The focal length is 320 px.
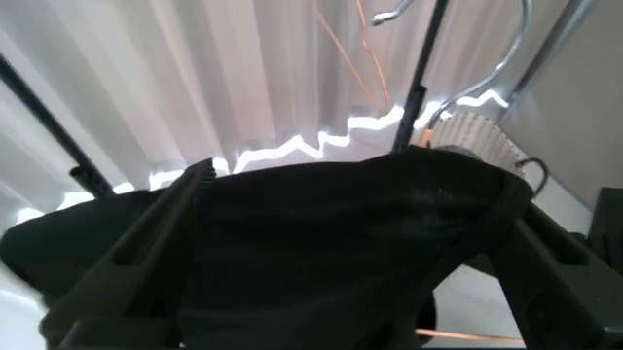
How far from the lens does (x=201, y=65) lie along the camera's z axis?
1142 millimetres

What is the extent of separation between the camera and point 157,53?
1.076 metres

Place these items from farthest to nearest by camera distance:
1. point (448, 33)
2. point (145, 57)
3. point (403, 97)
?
1. point (403, 97)
2. point (448, 33)
3. point (145, 57)

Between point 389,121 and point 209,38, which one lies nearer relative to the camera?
point 209,38

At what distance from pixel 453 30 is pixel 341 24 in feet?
1.799

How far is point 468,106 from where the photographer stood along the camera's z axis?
5.770 ft

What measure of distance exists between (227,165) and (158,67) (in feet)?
1.770

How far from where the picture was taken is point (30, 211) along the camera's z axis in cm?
133.6

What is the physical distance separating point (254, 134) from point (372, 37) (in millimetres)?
685

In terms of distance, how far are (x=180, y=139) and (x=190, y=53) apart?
434 millimetres

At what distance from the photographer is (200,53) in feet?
3.640

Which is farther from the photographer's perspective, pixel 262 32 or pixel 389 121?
pixel 389 121

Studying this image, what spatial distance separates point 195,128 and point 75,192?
0.619 metres

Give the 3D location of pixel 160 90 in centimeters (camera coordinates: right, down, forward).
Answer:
(-57.0, -32.7, 118.6)

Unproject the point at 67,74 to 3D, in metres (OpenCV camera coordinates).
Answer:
(-0.784, -0.332, 1.005)

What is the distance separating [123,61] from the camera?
1.058 m

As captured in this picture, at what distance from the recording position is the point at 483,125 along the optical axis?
43.49 inches

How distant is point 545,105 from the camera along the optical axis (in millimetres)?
1452

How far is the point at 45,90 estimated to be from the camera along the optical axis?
40.68 inches

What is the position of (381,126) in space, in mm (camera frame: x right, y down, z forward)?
(375, -268, 1681)

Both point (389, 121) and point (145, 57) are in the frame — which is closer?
point (145, 57)

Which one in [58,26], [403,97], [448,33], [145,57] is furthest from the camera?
[403,97]

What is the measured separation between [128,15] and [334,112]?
90.3 centimetres
